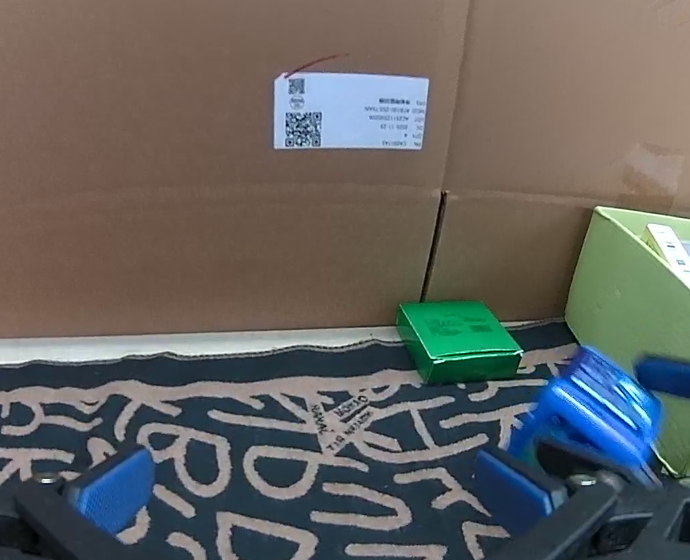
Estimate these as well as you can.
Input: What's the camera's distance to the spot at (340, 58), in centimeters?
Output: roughly 23.8 cm
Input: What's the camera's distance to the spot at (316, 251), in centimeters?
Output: roughly 28.9 cm
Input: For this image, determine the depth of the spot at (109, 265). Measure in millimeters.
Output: roughly 260 mm
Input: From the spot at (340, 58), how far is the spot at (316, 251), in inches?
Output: roughly 4.3 in
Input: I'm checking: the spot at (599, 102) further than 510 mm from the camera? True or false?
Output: false
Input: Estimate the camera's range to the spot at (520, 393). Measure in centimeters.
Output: roughly 27.3 cm
